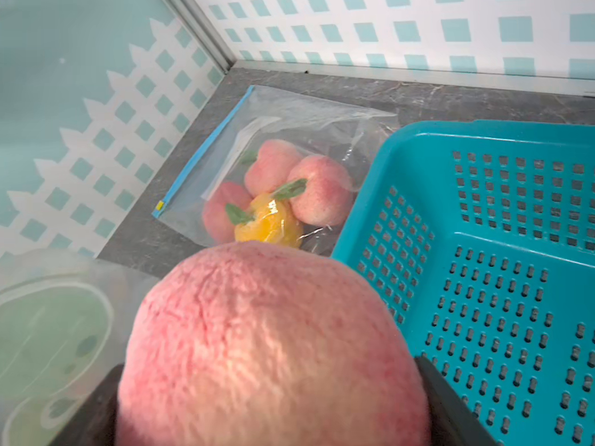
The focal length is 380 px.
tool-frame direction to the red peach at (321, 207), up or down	Down.
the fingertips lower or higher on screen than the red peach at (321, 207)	Lower.
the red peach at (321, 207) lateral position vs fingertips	5.8cm right.
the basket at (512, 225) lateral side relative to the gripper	Right.
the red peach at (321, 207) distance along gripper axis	32.7cm.
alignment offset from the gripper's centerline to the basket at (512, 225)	20.9cm right and 9.6cm down.
